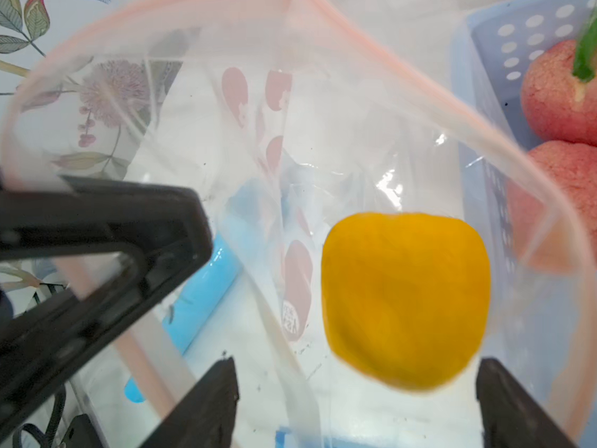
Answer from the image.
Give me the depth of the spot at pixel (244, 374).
It's roughly 13.2 inches from the lens.

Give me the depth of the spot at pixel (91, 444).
It's roughly 16.9 inches from the lens.

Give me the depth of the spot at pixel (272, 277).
It's roughly 13.2 inches from the lens.

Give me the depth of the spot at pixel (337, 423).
It's roughly 10.8 inches from the lens.

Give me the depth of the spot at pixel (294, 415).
It's roughly 11.7 inches from the lens.

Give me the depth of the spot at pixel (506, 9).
It's roughly 6.4 inches from the lens.

